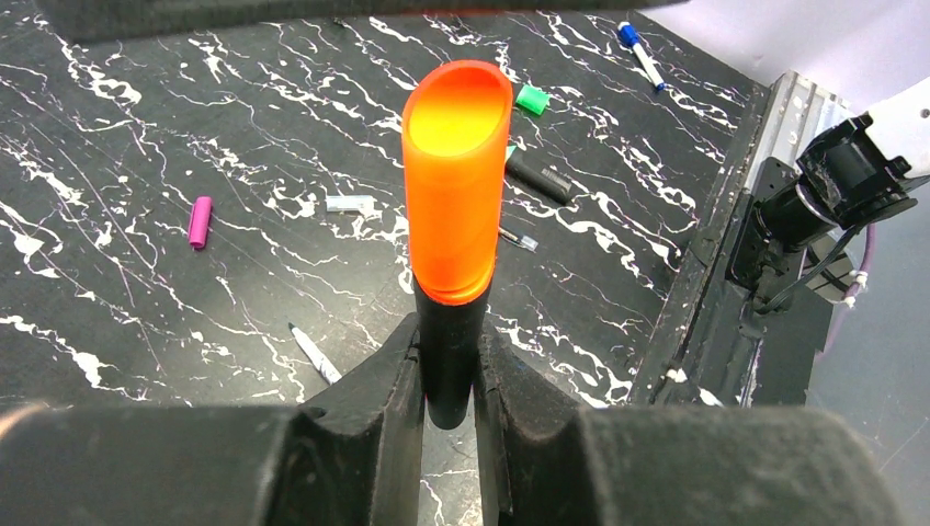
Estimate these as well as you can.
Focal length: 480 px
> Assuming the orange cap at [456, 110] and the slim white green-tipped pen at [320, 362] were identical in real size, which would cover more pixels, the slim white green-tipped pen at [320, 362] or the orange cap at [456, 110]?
The orange cap.
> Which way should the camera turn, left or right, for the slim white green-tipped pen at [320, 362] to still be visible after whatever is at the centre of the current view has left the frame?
Left.
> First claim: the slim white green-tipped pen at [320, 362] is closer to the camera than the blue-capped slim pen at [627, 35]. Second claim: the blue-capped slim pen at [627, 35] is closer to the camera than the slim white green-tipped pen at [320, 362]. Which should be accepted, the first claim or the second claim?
The first claim.
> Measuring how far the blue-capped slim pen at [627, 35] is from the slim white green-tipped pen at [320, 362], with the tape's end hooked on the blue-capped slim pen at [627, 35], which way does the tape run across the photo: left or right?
Left.
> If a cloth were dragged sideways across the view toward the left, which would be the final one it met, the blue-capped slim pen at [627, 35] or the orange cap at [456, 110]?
The orange cap.
